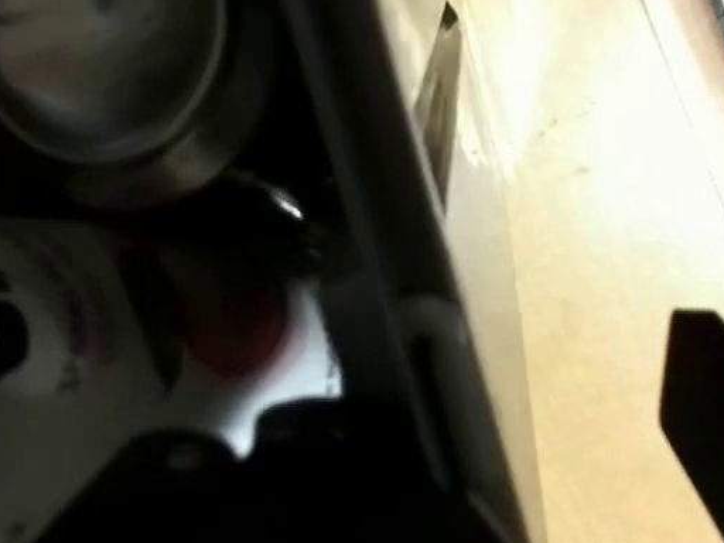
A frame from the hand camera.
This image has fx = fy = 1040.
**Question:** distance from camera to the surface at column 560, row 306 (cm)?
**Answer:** 49.6 cm

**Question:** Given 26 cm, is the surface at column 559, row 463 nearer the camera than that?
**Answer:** no

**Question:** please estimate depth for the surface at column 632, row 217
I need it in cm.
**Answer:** 47.5 cm

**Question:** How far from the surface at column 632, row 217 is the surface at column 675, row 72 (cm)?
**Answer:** 6.7 cm

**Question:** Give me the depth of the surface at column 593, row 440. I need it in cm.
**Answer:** 51.6 cm

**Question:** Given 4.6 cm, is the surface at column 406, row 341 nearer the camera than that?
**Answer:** no

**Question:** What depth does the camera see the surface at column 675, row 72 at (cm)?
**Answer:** 44.9 cm

